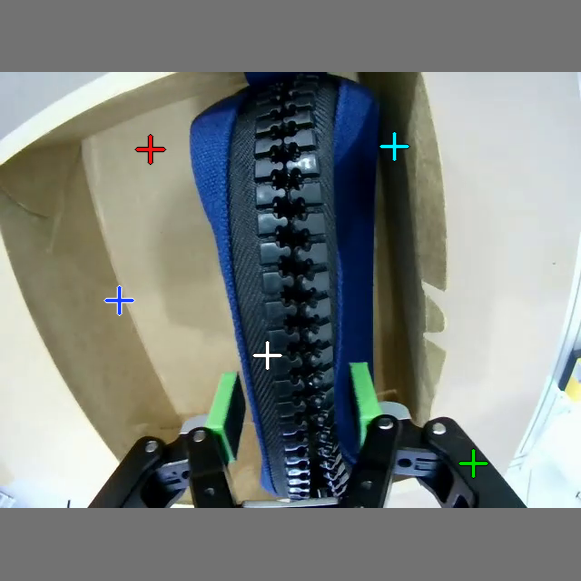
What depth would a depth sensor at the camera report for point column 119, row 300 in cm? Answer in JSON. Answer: {"result_cm": 20.4}
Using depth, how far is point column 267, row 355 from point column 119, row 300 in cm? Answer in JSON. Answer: {"result_cm": 15.2}
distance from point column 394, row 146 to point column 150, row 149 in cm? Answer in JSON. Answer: {"result_cm": 13.7}
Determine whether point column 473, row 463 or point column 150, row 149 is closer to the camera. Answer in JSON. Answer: {"result": "point column 473, row 463"}
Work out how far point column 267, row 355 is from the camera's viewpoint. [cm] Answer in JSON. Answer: {"result_cm": 10.0}
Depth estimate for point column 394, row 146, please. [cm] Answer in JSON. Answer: {"result_cm": 13.1}
